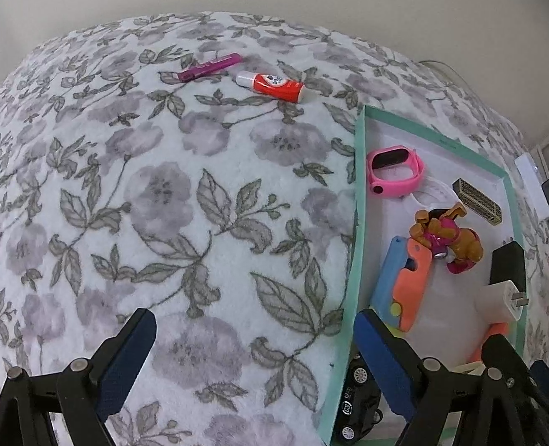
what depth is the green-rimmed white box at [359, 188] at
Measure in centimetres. 20.0
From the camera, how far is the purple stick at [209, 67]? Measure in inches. 10.2
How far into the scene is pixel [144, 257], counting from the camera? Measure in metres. 0.181
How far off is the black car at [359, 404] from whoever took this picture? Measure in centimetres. 12.8
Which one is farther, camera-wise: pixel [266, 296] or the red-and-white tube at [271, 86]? red-and-white tube at [271, 86]
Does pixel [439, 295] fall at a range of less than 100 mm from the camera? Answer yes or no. no
